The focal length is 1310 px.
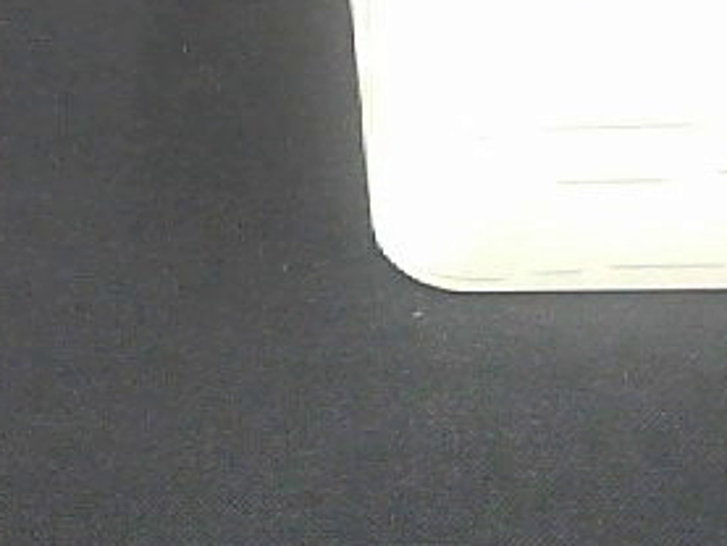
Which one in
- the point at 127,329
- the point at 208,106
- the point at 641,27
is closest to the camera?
the point at 641,27

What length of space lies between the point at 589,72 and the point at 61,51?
0.255m

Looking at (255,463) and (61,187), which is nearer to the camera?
(255,463)

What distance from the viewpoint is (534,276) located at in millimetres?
466

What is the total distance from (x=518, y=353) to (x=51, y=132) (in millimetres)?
207

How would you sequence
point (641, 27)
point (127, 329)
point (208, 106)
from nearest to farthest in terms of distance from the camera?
point (641, 27) → point (127, 329) → point (208, 106)

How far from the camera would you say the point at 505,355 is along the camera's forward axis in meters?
0.457

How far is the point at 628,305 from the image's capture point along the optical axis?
0.476m

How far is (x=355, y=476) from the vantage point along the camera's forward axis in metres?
0.420

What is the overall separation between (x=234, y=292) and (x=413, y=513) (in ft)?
0.356

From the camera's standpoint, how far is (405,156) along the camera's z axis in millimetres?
433

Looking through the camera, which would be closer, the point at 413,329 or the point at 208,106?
the point at 413,329

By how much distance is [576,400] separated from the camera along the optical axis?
0.446 meters

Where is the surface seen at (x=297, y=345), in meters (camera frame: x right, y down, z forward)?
(-0.023, 0.025, 0.455)

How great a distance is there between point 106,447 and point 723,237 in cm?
21.6

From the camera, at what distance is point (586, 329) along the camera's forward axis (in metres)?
0.468

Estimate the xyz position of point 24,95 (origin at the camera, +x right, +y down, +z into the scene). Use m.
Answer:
(-0.139, -0.073, 0.534)

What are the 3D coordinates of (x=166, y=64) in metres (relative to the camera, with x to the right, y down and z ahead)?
(-0.083, -0.088, 0.553)

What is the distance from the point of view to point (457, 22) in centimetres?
37.9

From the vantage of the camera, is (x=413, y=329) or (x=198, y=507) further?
(x=413, y=329)

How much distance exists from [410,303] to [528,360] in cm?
4.6

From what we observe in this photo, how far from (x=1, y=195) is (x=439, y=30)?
19.8 centimetres

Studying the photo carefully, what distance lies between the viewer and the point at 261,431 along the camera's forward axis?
0.429 m
